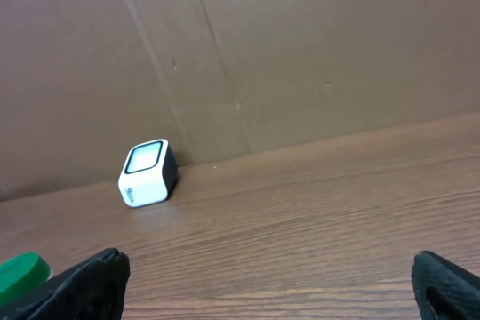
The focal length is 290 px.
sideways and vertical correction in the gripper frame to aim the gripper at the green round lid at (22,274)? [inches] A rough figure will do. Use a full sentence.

The alignment correction needed for the green round lid at (22,274) in the tool frame is 11 inches to the left and 7 inches down.

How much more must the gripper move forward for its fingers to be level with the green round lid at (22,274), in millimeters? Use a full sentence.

In the pointing direction, the distance still to close between the jaws and the green round lid at (22,274) is 156 millimeters.

